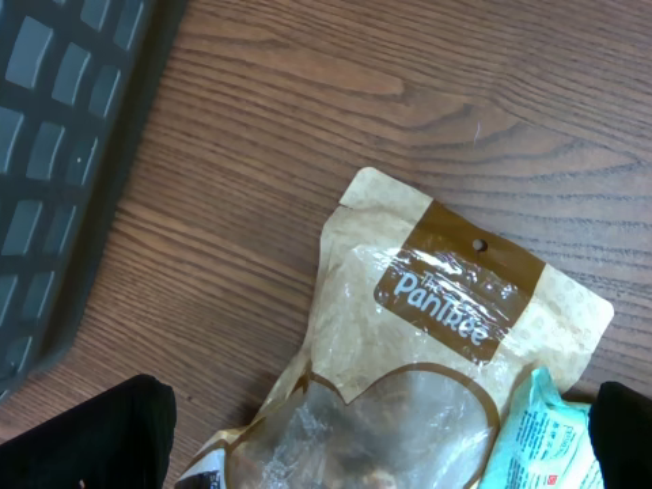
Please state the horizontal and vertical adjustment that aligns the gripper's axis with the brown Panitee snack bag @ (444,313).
3.5cm to the right; 5.7cm down
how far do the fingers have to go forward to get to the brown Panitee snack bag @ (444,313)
Around 11.6cm
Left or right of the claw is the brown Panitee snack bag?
Right
